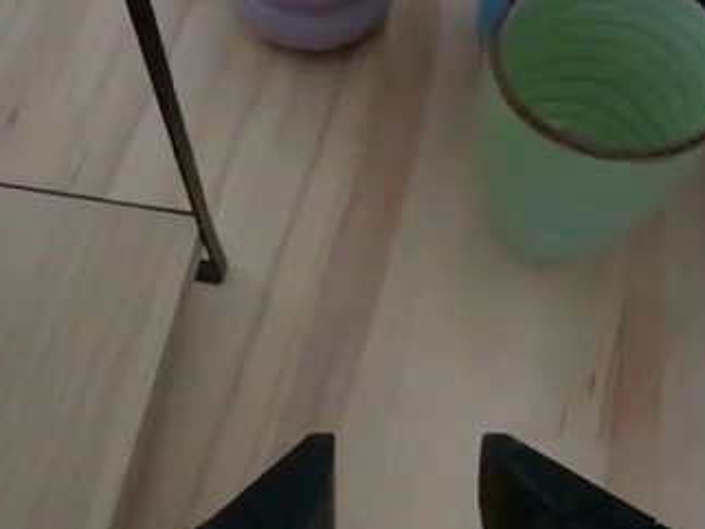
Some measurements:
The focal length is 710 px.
### Does the ray from the fingers go within 5 cm of the cup near (x=609, y=88)? True or false?
False

### In this picture, how far from the camera is the cup near (x=609, y=88) (cm)? Round it.
30 cm

